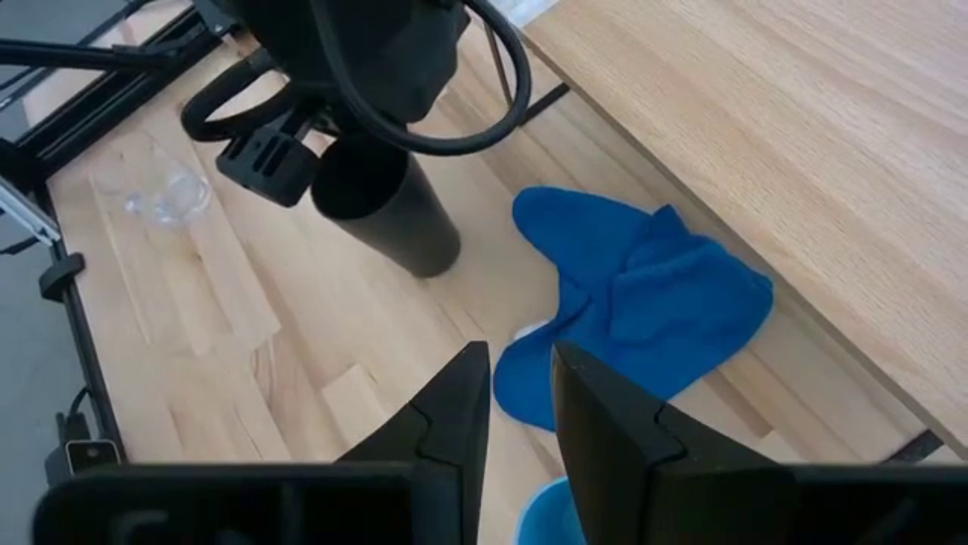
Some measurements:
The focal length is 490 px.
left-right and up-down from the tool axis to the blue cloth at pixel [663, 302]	12.4 cm to the right / 9.1 cm down
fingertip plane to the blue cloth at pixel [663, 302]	24.0 cm
